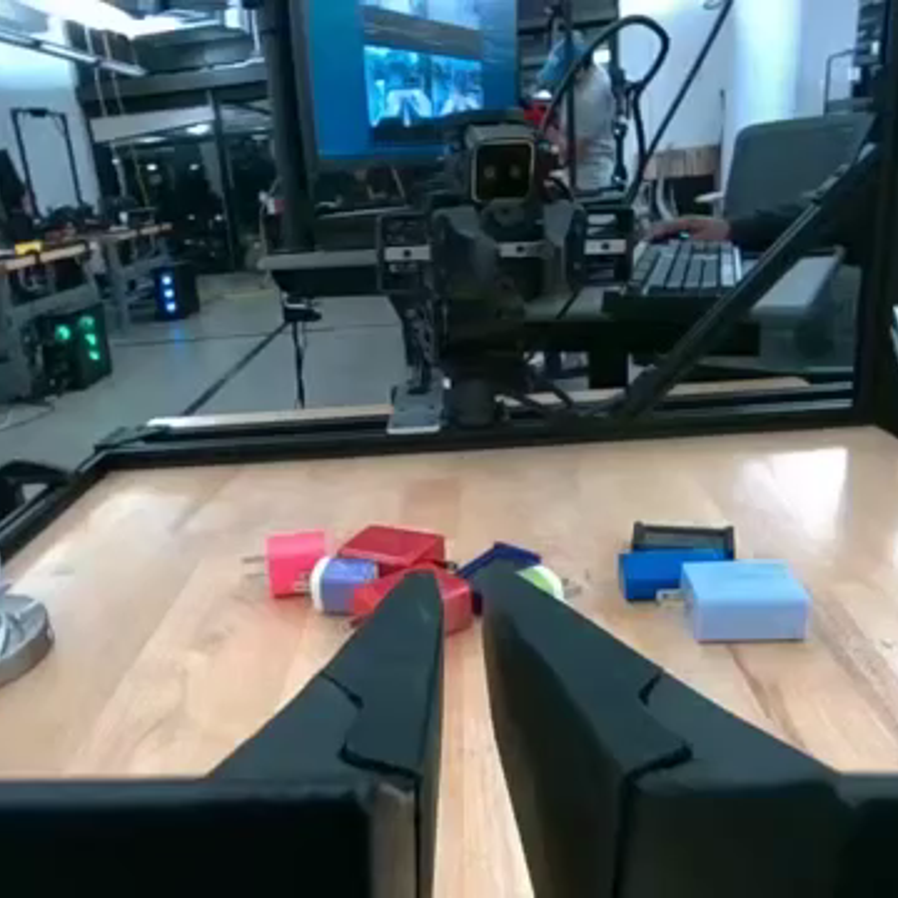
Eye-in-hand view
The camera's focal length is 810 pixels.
**A person stands opposite the camera, facing it. Is 'reach left from the pale blue block located at column 749, row 599' the right advice for getting the red plug block located at column 392, row 547?
(A) no (B) yes**
A

**Which direction, as seen by the camera, would carry the pale blue block located at column 749, row 599 away from the red plug block located at column 392, row 547 rather than toward it: left or right?
(A) left (B) right**
B

